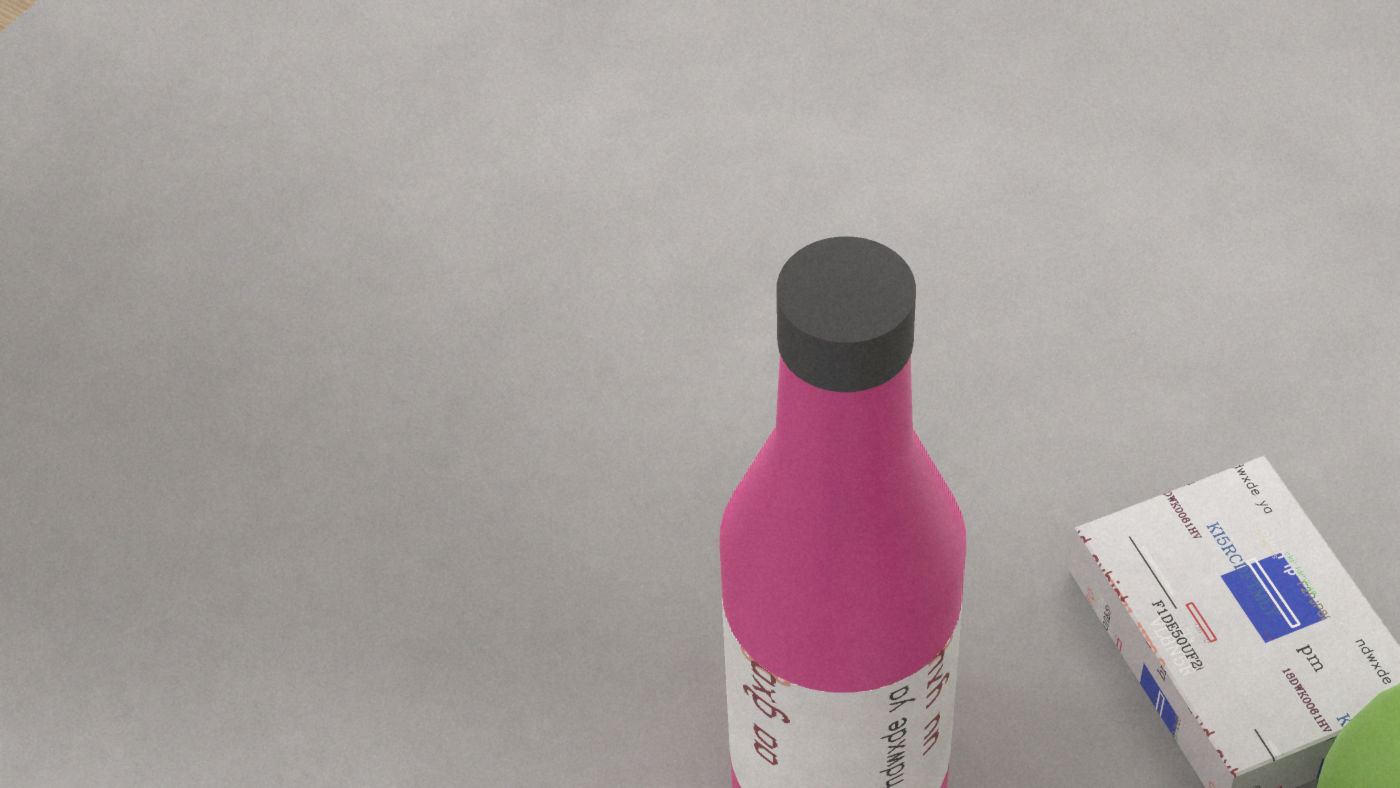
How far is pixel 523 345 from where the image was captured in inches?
33.43

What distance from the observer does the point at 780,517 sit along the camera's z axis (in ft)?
1.969

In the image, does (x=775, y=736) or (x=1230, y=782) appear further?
(x=1230, y=782)

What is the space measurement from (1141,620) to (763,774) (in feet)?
0.443

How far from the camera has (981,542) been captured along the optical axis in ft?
2.607

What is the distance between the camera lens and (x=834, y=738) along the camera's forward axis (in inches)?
25.45

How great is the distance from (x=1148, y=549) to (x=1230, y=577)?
0.082 feet

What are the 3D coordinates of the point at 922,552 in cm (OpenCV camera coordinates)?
(5.2, 3.7, 60.7)

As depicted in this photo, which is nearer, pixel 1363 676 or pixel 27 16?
pixel 1363 676

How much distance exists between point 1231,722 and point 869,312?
0.233 metres

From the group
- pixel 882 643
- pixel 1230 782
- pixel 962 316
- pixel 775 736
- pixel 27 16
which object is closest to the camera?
pixel 882 643

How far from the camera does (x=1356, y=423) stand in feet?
2.682

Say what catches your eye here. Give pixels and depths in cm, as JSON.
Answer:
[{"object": "bottle", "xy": [842, 547], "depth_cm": 59.7}]

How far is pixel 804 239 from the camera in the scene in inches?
34.38

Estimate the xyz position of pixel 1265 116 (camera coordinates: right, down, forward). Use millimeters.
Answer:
(197, -96, 901)

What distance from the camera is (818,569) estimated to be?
60.1 cm

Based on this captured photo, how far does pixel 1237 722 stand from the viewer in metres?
0.725

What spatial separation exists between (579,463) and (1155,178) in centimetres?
22.6
